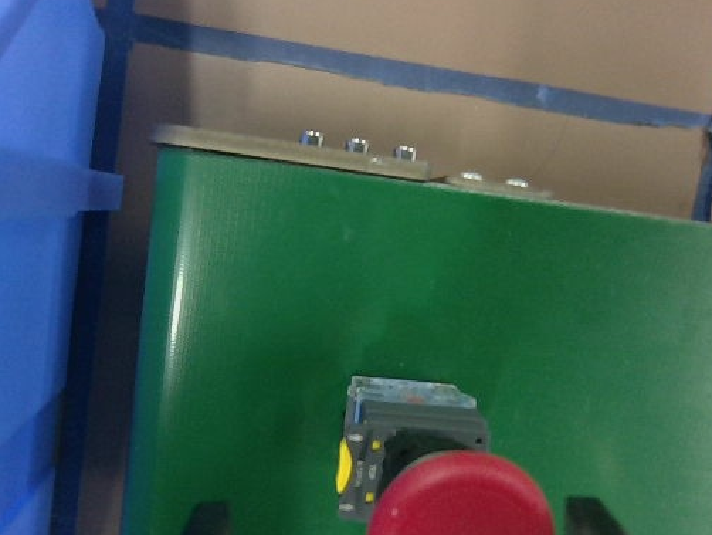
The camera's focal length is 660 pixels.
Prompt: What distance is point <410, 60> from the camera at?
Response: 26.1cm.

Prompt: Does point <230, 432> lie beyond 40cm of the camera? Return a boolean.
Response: False

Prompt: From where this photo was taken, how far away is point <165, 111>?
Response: Maybe 25.1cm.

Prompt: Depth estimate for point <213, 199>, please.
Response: Roughly 18.7cm.

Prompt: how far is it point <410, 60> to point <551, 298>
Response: I'd say 11.4cm.

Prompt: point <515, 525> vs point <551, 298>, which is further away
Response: Point <551, 298>, it's more distant.

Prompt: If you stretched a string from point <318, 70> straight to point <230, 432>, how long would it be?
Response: ~14.2cm

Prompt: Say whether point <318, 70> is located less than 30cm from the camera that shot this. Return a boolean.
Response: True

